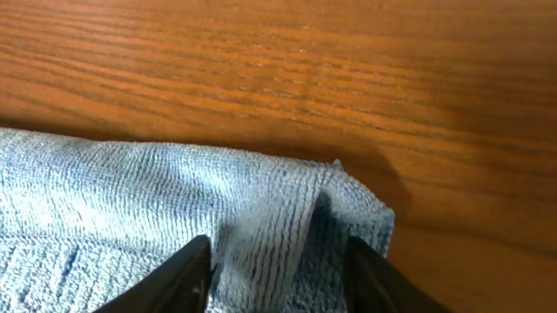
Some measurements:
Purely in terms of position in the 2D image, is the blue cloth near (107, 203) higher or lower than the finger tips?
higher
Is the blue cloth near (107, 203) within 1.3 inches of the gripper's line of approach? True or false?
false
